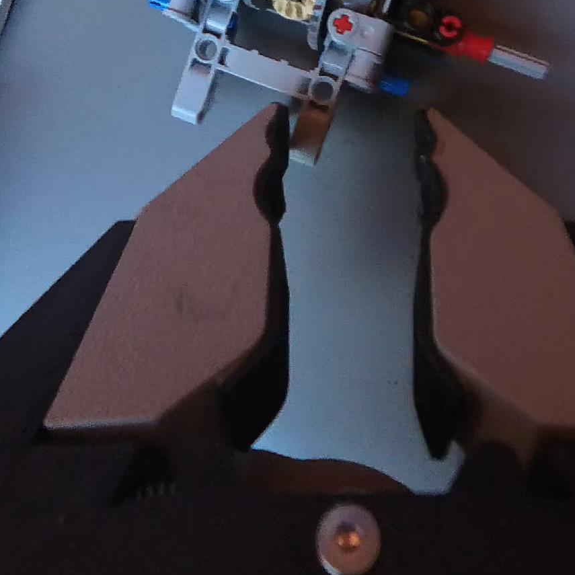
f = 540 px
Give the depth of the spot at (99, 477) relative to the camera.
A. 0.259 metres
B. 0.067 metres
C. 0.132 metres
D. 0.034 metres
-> B
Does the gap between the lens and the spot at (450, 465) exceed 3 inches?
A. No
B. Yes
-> B
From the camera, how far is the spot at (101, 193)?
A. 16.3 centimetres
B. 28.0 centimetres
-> A
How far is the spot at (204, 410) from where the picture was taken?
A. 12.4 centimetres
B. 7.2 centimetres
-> B
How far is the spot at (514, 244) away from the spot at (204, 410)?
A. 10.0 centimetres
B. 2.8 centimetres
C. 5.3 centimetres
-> C
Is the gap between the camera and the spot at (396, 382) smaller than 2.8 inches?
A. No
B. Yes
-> A
